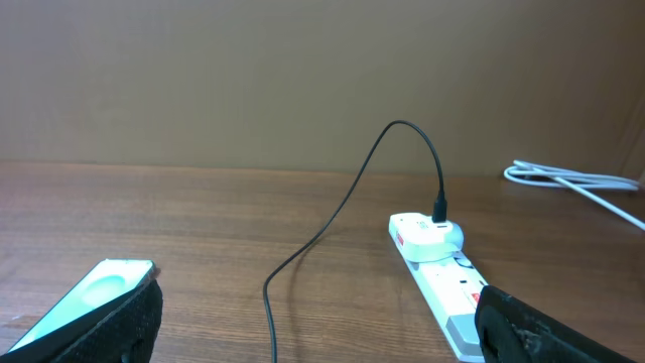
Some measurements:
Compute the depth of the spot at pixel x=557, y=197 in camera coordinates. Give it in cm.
55.7 cm
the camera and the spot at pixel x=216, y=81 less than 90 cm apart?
yep
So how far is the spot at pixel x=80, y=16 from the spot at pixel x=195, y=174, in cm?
33.0 cm
